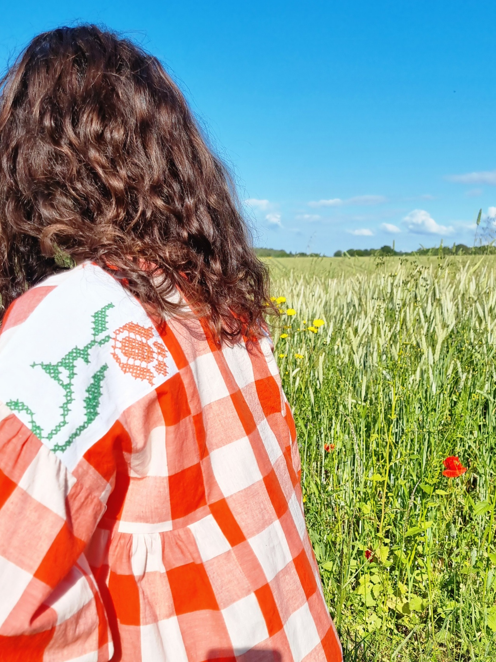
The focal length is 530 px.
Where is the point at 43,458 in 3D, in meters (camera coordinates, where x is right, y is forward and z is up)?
(-0.22, 0.57, -0.14)

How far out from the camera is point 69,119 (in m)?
0.79

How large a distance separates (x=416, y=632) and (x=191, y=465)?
121 cm

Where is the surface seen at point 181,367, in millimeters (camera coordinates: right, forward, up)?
(-87, 693, -48)

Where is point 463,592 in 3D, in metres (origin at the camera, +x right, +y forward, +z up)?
(0.59, 1.45, -0.72)

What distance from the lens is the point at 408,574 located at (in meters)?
1.58

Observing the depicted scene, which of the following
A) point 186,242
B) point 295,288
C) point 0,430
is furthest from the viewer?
point 295,288

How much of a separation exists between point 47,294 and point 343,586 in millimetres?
1162

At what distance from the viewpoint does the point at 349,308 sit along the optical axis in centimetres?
332

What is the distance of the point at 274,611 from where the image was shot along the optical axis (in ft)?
2.52

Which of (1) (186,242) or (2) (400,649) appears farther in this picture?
(2) (400,649)

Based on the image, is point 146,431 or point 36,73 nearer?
point 146,431

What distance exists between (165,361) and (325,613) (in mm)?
568

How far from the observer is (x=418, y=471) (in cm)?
183

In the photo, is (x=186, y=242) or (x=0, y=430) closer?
(x=0, y=430)

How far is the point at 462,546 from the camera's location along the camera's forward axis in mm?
1573

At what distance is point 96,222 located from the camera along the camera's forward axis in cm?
78

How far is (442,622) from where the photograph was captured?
151 cm

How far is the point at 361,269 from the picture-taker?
4505 mm

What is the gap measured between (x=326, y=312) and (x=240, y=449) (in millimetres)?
2509

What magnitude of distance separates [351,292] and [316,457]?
5.04 feet

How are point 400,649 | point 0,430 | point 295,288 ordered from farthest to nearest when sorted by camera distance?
1. point 295,288
2. point 400,649
3. point 0,430

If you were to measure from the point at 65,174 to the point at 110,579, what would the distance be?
22.2 inches
